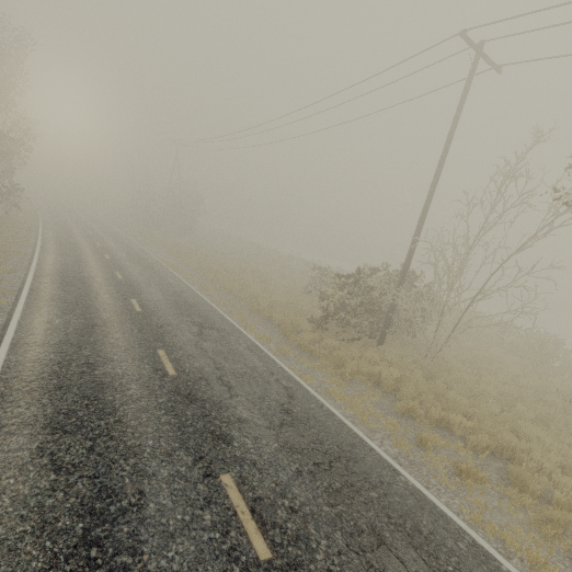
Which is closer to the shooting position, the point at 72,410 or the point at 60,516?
the point at 60,516

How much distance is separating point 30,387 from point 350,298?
1143 centimetres

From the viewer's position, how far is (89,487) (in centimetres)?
467

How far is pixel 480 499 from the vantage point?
22.9 ft

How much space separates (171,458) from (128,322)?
21.7 feet

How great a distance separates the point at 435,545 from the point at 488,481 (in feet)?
10.1

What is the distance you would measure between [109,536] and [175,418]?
2681 millimetres

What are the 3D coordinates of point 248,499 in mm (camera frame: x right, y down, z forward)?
(-583, 3244, 5132)

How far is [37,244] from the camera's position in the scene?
2062 centimetres

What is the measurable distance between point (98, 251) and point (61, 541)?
69.7 ft

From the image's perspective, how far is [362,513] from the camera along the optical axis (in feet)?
18.0

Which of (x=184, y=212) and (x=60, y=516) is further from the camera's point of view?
(x=184, y=212)

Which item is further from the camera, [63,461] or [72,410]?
[72,410]

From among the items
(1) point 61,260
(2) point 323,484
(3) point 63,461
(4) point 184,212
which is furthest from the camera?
(4) point 184,212

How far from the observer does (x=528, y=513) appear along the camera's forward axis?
6882 mm

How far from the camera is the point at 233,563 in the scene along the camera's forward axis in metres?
4.09

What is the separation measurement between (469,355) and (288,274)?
58.4ft

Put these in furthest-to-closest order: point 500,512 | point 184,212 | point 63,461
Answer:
point 184,212, point 500,512, point 63,461

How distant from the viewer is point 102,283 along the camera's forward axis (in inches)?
591

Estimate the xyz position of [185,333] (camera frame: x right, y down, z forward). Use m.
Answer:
(-3.34, 1.61, 11.32)

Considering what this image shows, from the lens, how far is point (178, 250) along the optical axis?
29.9 metres
